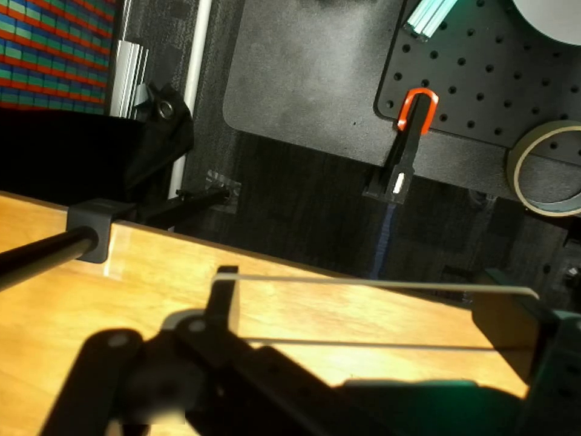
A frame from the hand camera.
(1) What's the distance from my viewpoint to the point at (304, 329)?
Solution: About 18.3 inches.
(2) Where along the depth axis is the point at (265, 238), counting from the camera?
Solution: About 53.3 inches.
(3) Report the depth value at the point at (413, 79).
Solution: About 16.2 inches.
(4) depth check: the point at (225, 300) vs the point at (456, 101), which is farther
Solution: The point at (456, 101).
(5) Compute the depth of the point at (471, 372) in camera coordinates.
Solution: About 18.1 inches.
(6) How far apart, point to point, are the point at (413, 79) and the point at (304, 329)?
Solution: About 10.6 inches.
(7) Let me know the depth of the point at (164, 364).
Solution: About 4.3 inches.
